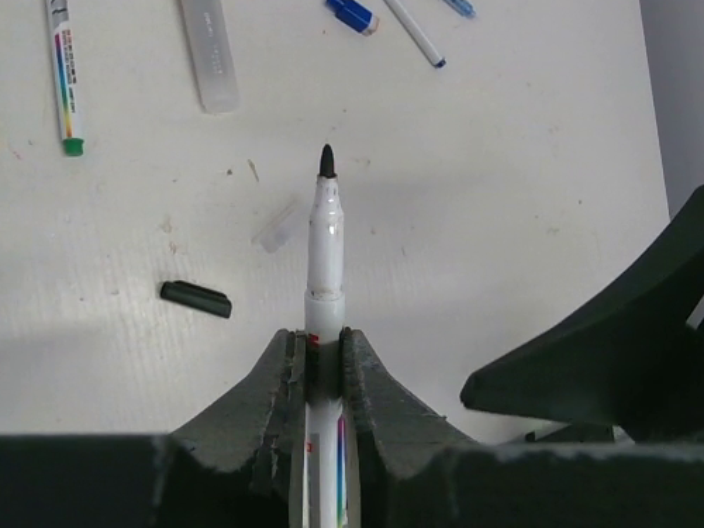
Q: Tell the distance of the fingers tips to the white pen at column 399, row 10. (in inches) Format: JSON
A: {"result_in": 13.7}
